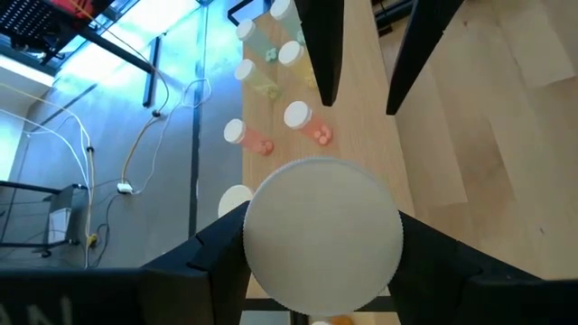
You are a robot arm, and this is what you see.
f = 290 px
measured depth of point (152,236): 1970 mm
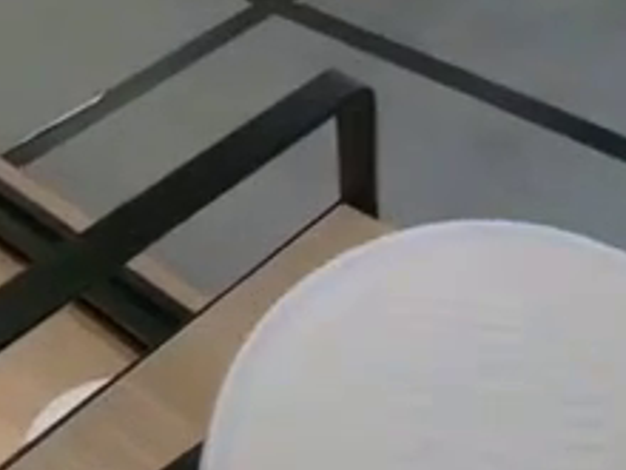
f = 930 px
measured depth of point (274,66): 2047 mm
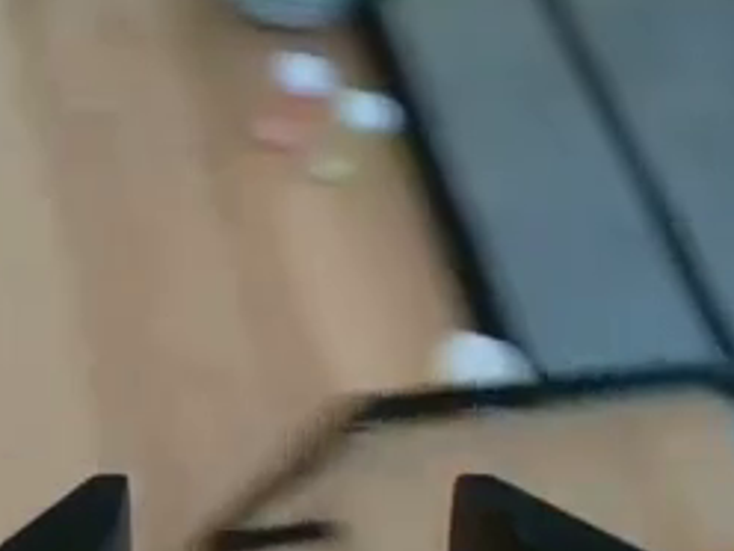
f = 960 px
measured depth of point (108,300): 502 mm
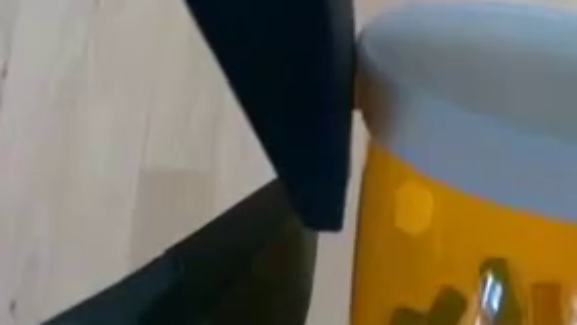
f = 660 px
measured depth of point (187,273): 73 mm
